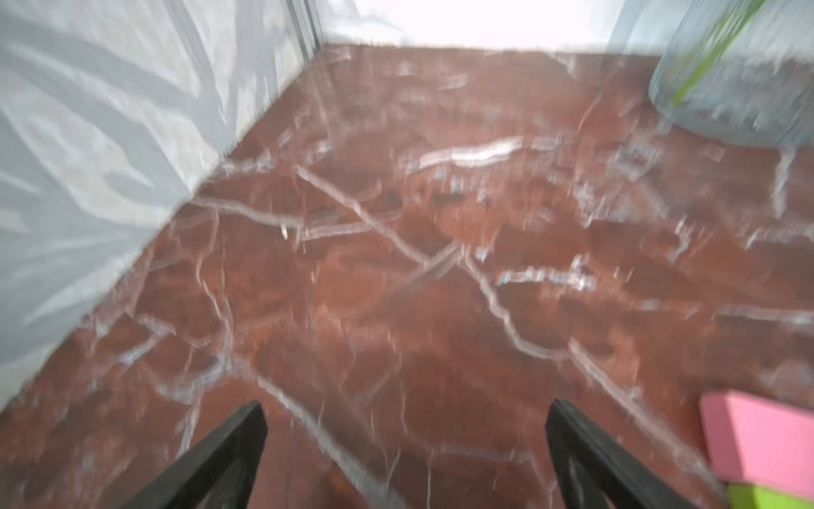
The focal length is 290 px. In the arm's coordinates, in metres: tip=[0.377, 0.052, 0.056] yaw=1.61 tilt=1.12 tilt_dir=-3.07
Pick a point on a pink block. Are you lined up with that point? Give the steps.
Pink block: pixel (742, 453)
Where the gripper would land if lowered straight down: (411, 434)
Offset right in the image ≈ 0.123 m
Offset up in the image ≈ -0.010 m
Image right, in the arm's axes = (cos(yaw), sin(yaw)) = (cos(1.61), sin(1.61)) = (-0.039, 0.999)
Image up, in the arm's axes = (-sin(yaw), cos(yaw)) = (-0.999, -0.039)
Move = offset right × image right + offset up × image up = 0.123 × (-0.039, 0.999) + (-0.010) × (-0.999, -0.039) = (0.005, 0.123) m
Goal = tip + move = (0.377, 0.052) + (0.005, 0.123) = (0.382, 0.175) m
Length of the move = √(0.005² + 0.123²) = 0.123 m
Lined up (within 0.02 m)? 0.123 ≥ 0.02, so no
